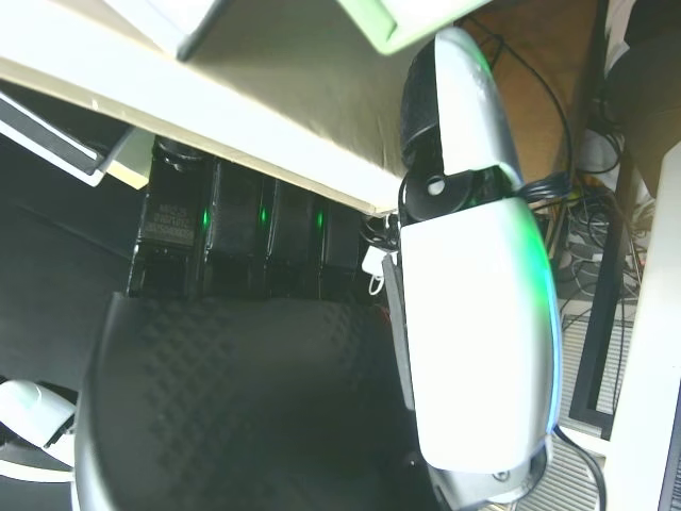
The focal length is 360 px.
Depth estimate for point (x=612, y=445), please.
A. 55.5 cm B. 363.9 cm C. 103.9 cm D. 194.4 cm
A
